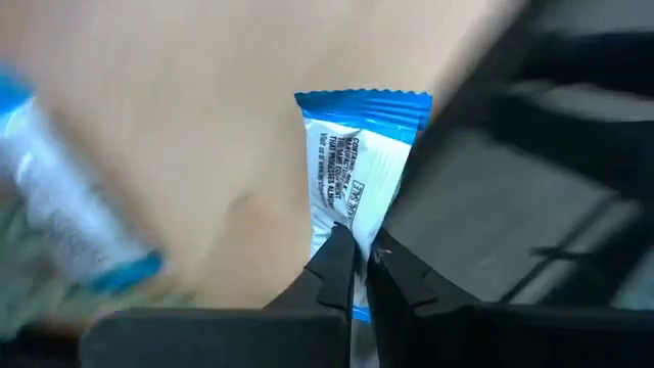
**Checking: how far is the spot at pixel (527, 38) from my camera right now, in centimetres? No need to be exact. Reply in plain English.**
In camera coordinates, the spot at pixel (527, 38) has a depth of 14 cm.

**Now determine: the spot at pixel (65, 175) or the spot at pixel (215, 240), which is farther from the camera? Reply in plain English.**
Comparing how far the spot at pixel (65, 175) and the spot at pixel (215, 240) are from the camera, the farther is the spot at pixel (215, 240).

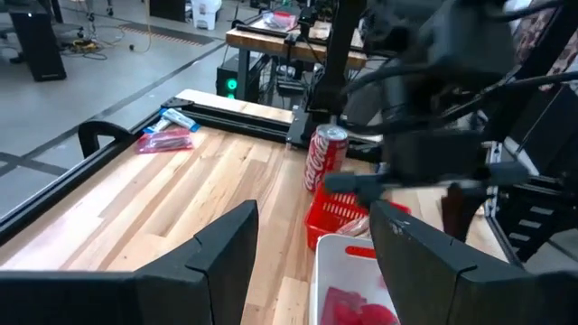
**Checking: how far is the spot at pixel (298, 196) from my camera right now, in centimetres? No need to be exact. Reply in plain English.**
In camera coordinates, the spot at pixel (298, 196) has a depth of 54 cm.

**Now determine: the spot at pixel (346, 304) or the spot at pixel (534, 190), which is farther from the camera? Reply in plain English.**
Comparing how far the spot at pixel (346, 304) and the spot at pixel (534, 190) are from the camera, the farther is the spot at pixel (534, 190).

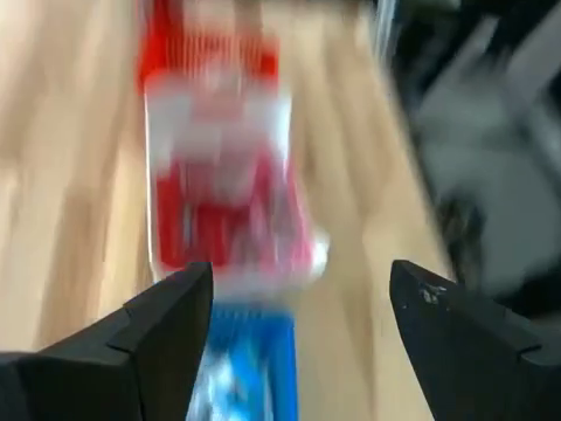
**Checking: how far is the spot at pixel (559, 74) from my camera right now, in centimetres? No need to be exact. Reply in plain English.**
In camera coordinates, the spot at pixel (559, 74) has a depth of 191 cm.

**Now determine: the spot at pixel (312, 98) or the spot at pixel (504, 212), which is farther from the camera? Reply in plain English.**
Comparing how far the spot at pixel (312, 98) and the spot at pixel (504, 212) are from the camera, the farther is the spot at pixel (504, 212).

